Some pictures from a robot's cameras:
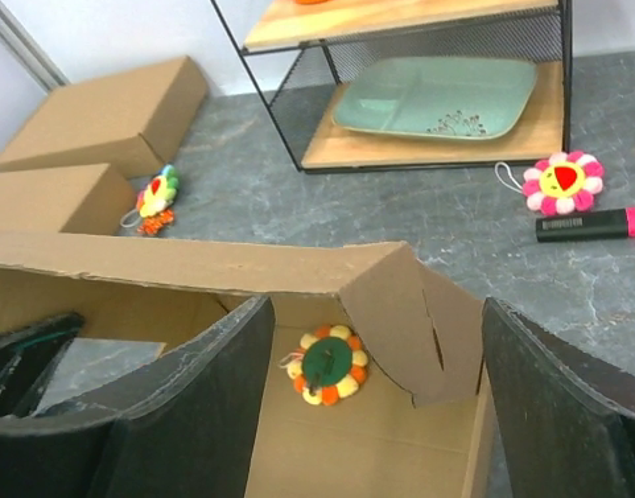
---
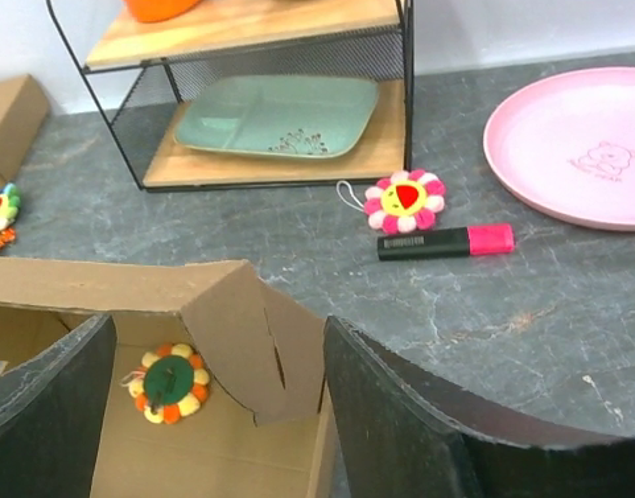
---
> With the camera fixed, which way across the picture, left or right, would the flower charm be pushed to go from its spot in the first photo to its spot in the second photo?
left
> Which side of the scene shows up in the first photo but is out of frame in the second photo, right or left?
left
